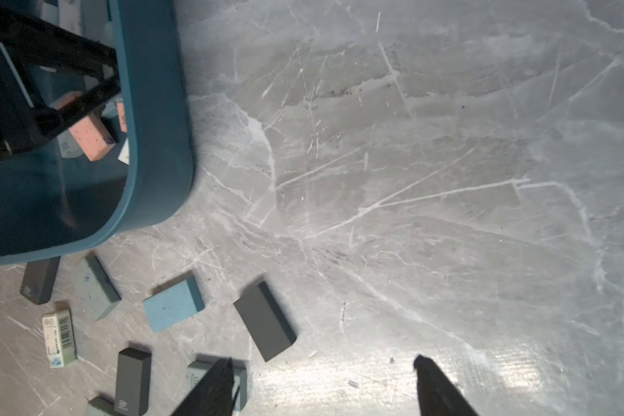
Should the camera pan left to bring the light blue eraser at <177, 302> to the centre of the shot?
A) no
B) yes
=> B) yes
If a detector's box slid from the dark grey eraser at <40, 271> onto the light blue eraser at <177, 302> by mistake, did it slide right or left?
A) left
B) right
=> B) right
To grab the dark grey eraser at <40, 271>, should the gripper move toward the right or left side of the image?
A) left
B) right
=> A) left
